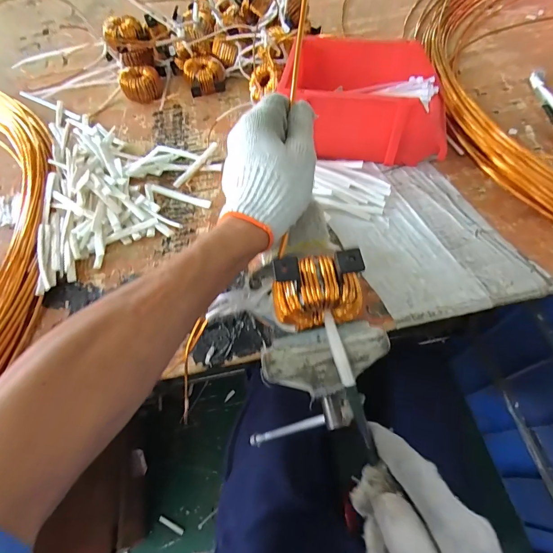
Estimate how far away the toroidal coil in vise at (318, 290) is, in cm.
27.4
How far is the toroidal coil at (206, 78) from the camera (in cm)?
66.1
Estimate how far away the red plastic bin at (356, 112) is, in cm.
54.7
